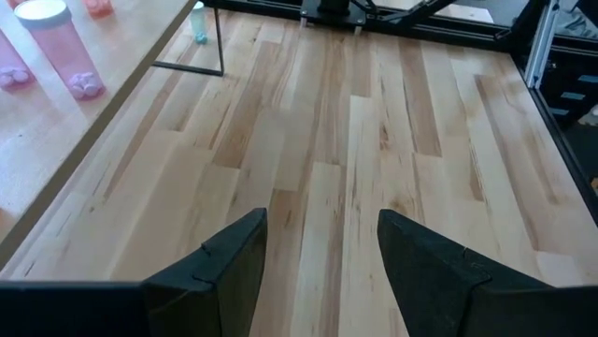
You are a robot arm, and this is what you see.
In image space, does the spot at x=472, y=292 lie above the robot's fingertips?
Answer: no
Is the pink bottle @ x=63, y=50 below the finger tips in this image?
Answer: no
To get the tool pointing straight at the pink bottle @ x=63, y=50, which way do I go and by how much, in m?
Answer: left 0.17 meters / up 0.06 meters
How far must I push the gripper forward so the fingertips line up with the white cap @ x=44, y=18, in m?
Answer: approx. 0.10 meters
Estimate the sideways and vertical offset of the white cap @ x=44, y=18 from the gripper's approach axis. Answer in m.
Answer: left 0.16 meters / up 0.08 meters
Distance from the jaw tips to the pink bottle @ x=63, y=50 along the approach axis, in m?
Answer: approx. 0.12 meters
